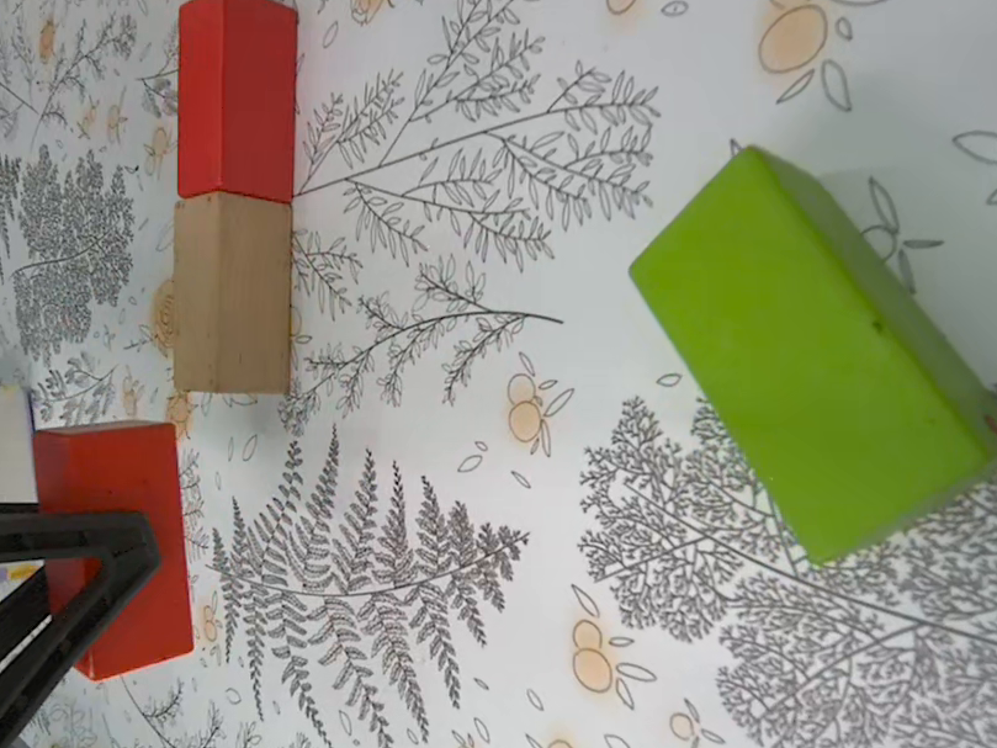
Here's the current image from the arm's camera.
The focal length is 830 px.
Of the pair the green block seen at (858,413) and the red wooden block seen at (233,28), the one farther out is the red wooden block.
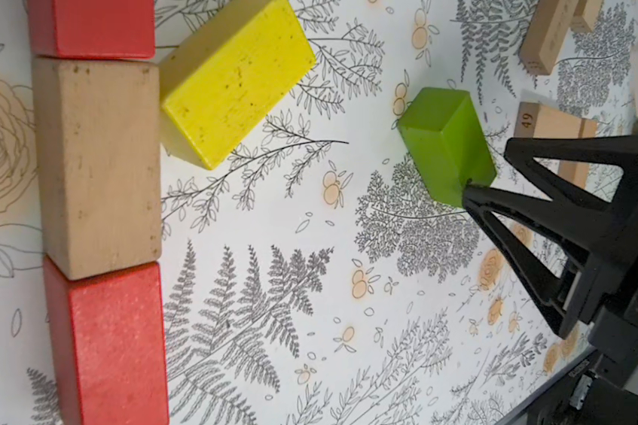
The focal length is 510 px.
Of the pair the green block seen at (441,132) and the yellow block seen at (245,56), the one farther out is the green block.
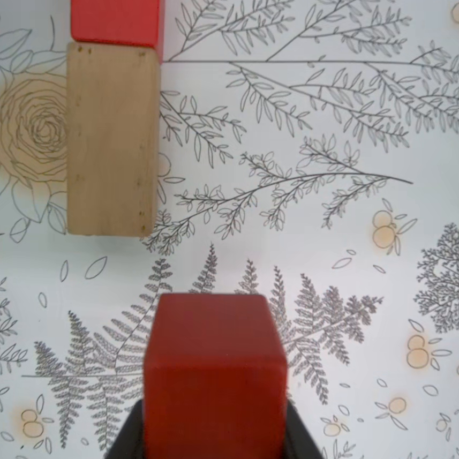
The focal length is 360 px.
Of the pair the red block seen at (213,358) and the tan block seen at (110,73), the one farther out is the tan block.
